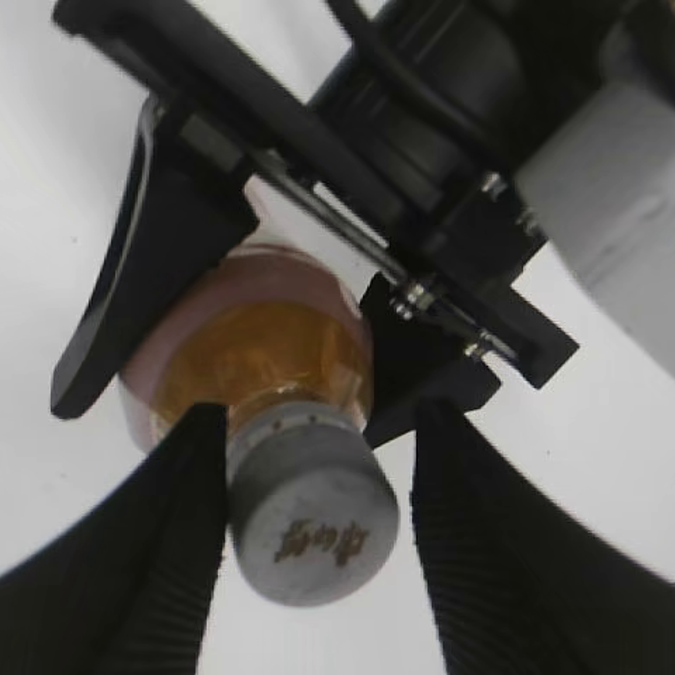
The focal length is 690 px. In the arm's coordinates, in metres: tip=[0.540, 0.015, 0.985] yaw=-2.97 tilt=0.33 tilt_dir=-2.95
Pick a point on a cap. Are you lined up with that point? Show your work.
Cap: at (311, 521)
Going straight down, the gripper lands at: (326, 456)
Gap right in the picture ≈ -0.007 m
Gap up in the picture ≈ -0.004 m
Picture right, in the arm's axes = (cos(yaw), sin(yaw)) = (cos(-2.97), sin(-2.97)) = (-0.985, -0.171)
Picture up, in the arm's axes = (-sin(yaw), cos(yaw)) = (0.171, -0.985)
Move = gap right × picture right + gap up × picture up = -0.007 × (-0.985, -0.171) + (-0.004) × (0.171, -0.985) = (0.006, 0.005) m
New position = tip + move = (0.540, 0.015) + (0.006, 0.005) = (0.546, 0.020) m
Length of the move = √(0.006² + 0.005²) = 0.008 m
Lined up (within 0.02 m)? 0.008 < 0.02, so yes
